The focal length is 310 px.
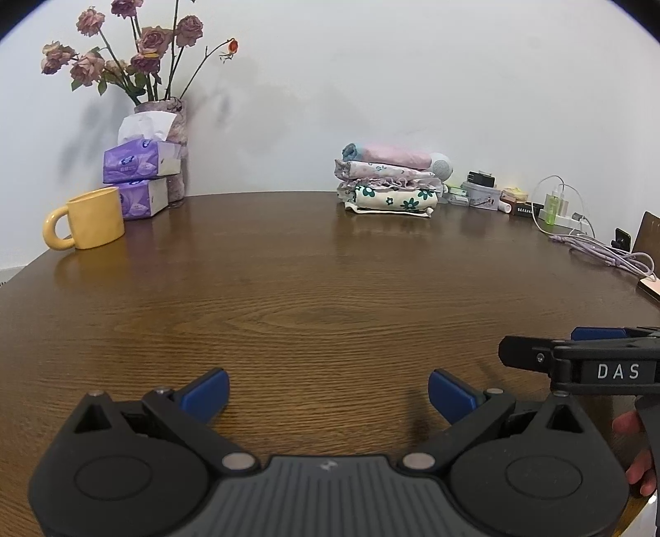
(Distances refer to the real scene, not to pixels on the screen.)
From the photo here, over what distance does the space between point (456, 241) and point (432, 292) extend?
0.203m

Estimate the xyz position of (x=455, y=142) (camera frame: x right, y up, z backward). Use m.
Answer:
(0.355, 0.443, -0.733)

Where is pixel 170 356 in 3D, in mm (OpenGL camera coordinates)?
(-105, -38, -180)

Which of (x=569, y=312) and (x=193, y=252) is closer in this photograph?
(x=569, y=312)

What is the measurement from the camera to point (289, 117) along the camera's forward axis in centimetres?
65.0

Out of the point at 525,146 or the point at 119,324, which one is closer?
the point at 119,324

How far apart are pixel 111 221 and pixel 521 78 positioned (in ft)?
3.729

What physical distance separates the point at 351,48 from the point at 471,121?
392 millimetres

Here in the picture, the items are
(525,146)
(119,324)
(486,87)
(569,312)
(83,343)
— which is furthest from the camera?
(525,146)

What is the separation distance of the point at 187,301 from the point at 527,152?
104.3 centimetres

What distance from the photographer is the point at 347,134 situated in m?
0.691

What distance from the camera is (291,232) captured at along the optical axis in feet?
1.359

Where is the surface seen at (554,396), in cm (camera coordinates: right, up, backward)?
(7.3, -3.2, -7.7)

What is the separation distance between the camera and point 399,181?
528 millimetres

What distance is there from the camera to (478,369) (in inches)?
7.32

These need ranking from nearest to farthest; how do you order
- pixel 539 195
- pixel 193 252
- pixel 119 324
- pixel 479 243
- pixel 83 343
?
pixel 83 343
pixel 119 324
pixel 193 252
pixel 479 243
pixel 539 195

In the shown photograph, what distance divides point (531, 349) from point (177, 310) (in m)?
0.251

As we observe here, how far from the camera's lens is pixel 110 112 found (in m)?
0.536

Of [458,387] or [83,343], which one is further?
[83,343]

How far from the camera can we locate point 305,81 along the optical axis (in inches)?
23.98

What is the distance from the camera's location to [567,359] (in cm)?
11.0

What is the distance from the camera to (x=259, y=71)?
57.8 centimetres

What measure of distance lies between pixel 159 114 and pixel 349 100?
1.478 ft
